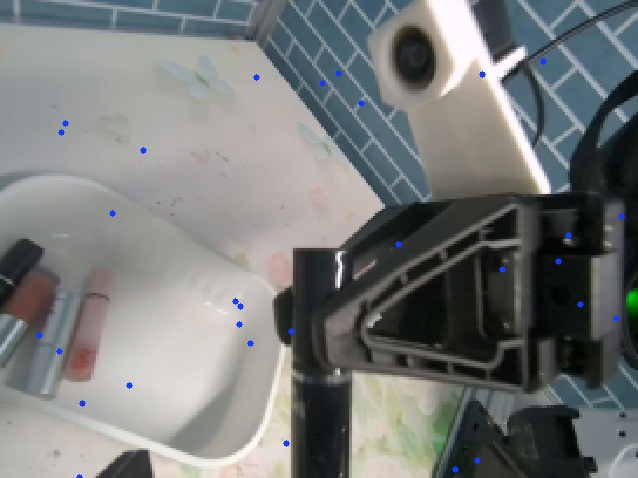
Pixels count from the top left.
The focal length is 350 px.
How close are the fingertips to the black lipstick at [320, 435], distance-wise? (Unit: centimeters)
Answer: 1.6
